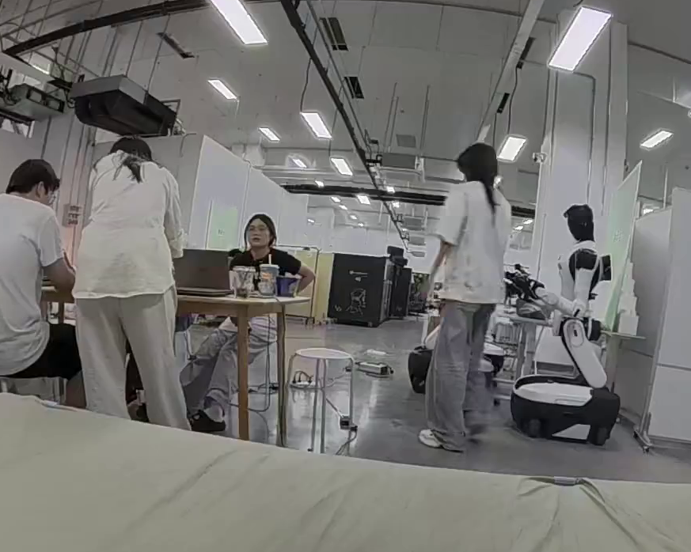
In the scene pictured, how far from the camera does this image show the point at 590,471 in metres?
1.923

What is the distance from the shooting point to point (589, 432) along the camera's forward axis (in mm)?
2365

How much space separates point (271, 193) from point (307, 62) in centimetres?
242.8

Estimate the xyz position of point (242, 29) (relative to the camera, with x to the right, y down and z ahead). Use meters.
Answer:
(-1.140, -2.587, 4.305)

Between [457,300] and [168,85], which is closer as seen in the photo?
[457,300]

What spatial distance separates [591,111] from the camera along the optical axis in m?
5.212

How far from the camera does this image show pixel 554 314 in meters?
2.702

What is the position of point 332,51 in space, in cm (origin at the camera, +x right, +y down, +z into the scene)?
(-32.0, -349.9, 660.2)

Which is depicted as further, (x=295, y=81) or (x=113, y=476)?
(x=295, y=81)

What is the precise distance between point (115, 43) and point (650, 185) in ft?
27.977

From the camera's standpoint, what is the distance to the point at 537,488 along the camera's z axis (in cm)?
75.7

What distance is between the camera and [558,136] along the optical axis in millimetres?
5376

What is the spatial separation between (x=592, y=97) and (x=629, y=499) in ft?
19.730

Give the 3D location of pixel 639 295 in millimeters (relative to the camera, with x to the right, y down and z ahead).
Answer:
(2184, 65, 2889)

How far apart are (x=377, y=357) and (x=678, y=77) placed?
595.4 centimetres

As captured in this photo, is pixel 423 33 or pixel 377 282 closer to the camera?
pixel 423 33

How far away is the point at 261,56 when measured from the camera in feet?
21.289

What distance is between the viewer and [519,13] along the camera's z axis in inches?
201.29

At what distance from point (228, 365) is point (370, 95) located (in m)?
6.319

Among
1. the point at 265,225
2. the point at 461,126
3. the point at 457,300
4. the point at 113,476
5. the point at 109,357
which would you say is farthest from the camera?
the point at 461,126

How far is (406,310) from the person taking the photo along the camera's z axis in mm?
7462

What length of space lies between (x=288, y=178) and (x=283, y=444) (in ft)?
21.816

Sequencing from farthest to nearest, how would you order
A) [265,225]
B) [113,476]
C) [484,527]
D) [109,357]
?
1. [265,225]
2. [109,357]
3. [113,476]
4. [484,527]
